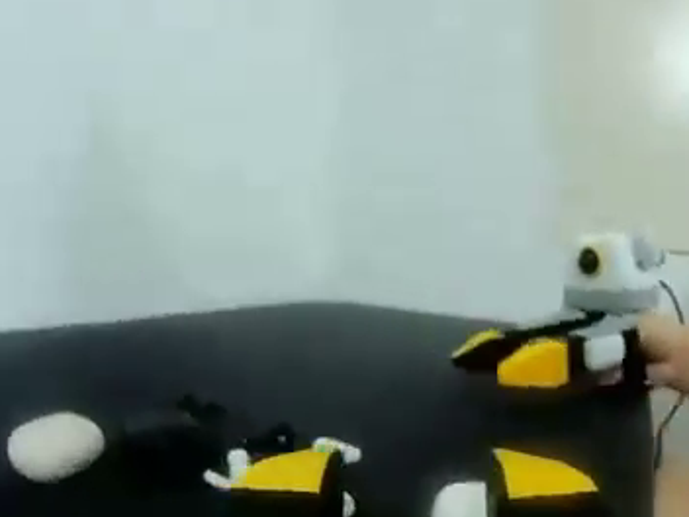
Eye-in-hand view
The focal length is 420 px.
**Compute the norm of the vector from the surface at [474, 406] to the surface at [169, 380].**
Around 0.266 m, point to point.

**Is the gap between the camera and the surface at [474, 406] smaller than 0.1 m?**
No.

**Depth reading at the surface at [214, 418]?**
Its depth is about 0.274 m.

